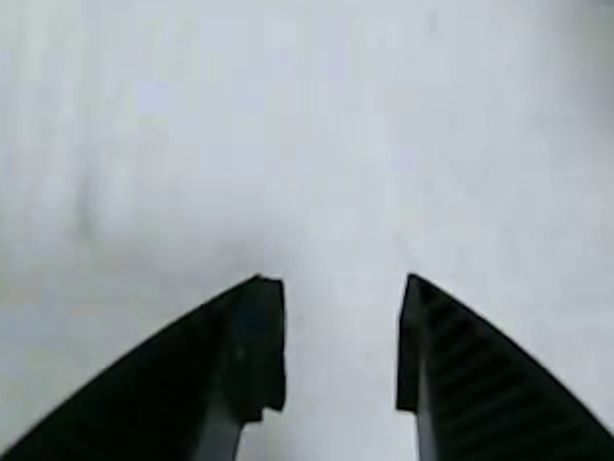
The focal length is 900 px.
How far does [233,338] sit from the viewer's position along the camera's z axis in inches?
4.78

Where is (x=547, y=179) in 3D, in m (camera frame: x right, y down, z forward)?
(0.046, -0.010, 0.170)

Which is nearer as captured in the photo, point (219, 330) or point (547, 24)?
point (219, 330)

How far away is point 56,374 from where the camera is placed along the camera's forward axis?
17.5 cm

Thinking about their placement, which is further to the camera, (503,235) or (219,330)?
(503,235)

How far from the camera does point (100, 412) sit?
0.106 m

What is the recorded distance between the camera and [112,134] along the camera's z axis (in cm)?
18.5

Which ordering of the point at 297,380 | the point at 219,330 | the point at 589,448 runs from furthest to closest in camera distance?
the point at 297,380 → the point at 219,330 → the point at 589,448

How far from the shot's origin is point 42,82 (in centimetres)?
19.0

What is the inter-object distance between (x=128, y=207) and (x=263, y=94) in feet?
0.117

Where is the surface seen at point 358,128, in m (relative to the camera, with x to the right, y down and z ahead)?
(0.010, -0.020, 0.177)

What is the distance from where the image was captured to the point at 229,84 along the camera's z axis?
18.4 cm

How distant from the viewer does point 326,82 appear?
0.181 metres

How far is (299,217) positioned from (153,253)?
29 millimetres

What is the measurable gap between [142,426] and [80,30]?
113 mm

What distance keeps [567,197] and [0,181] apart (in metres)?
0.114

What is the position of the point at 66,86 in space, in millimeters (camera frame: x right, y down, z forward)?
(-51, -30, 189)

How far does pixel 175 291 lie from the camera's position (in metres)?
0.175

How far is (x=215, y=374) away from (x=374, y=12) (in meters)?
0.096

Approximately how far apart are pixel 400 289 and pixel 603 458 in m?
0.077

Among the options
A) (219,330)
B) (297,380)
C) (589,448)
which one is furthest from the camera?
(297,380)

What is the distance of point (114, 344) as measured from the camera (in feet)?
0.573
